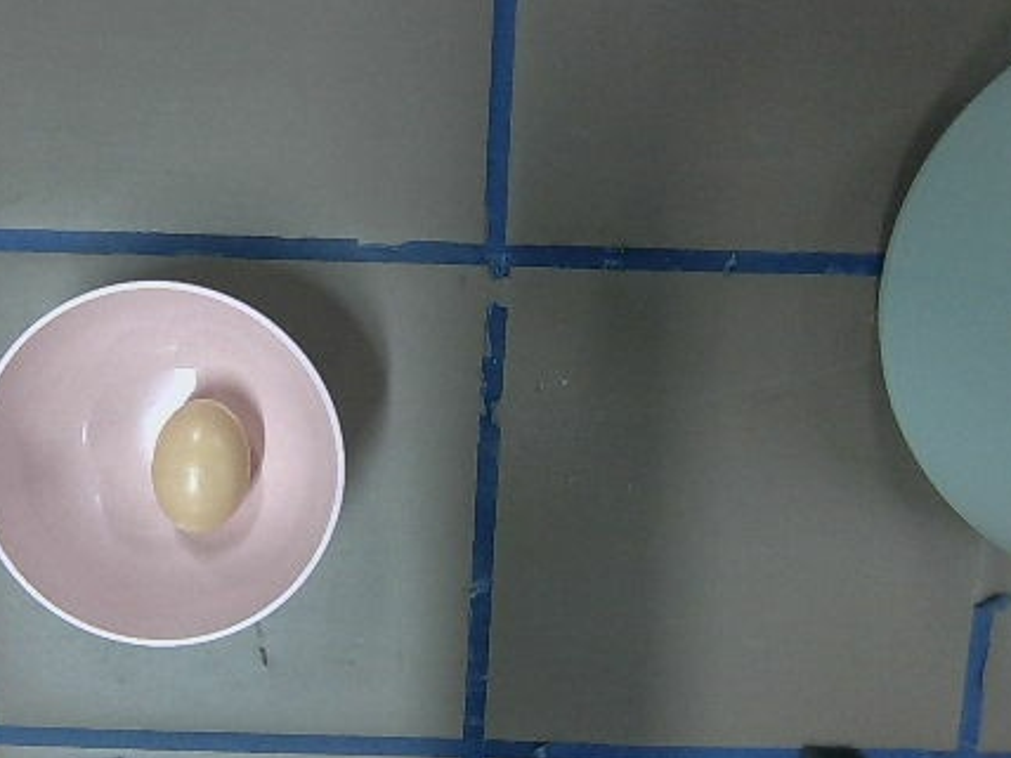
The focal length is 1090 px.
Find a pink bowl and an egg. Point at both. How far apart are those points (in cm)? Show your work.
Pink bowl: pixel (76, 402), depth ≈ 49.1 cm
Egg: pixel (204, 461), depth ≈ 47.0 cm
Difference across the image ≈ 6.6 cm
Depth difference = 49.1 − 47.0 = 2.1 cm
Total distance = √(difference across the image² + depth difference²) = √(6.6² + 2.1²) = 6.9 cm
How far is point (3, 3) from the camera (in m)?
0.475
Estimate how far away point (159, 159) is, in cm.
48.6
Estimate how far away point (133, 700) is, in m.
0.528
